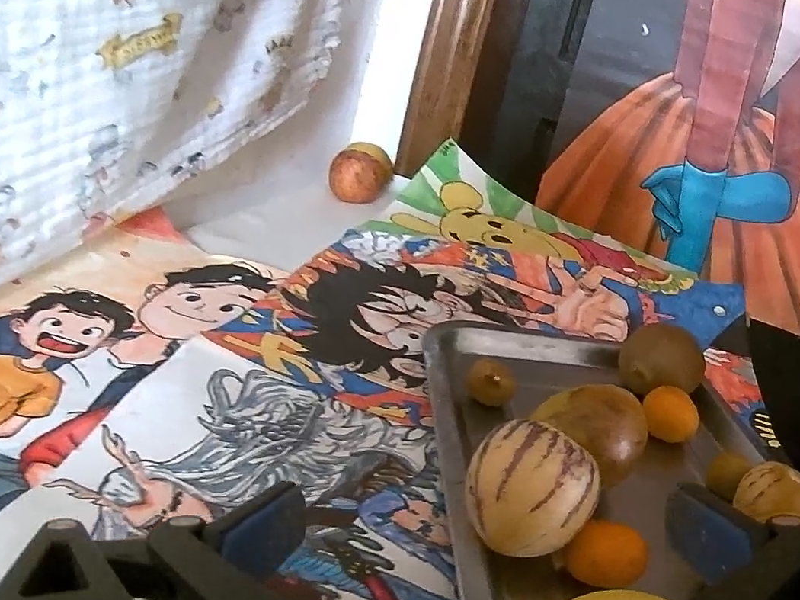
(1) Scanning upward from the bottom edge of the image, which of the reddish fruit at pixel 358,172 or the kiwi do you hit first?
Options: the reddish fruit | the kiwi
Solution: the kiwi
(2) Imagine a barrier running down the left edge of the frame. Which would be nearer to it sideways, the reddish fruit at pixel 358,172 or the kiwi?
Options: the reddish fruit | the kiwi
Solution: the reddish fruit
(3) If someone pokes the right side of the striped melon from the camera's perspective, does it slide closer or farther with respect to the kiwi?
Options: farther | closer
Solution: farther
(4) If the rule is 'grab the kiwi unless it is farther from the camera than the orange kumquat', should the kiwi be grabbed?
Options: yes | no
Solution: no
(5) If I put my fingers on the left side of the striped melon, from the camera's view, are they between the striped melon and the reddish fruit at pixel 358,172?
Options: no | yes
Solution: yes
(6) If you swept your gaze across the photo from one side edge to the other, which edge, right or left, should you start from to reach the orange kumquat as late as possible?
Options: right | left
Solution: left
